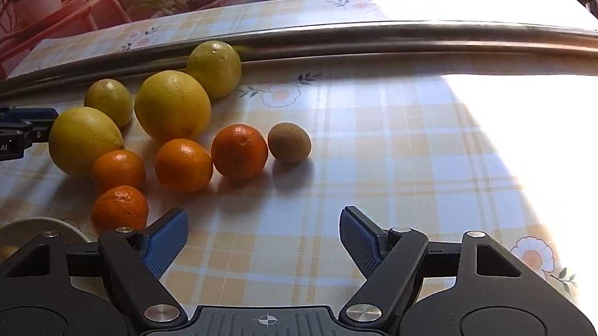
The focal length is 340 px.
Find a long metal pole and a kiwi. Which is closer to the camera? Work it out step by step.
Long metal pole: pixel (374, 36), depth ≈ 27.1 cm
Kiwi: pixel (288, 141), depth ≈ 21.1 cm
Comparison: 21.1 < 27.1
Closer: kiwi
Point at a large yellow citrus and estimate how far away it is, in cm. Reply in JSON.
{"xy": [170, 102], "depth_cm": 22.9}
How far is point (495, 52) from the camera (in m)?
0.249
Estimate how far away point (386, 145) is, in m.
0.216
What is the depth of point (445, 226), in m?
0.167
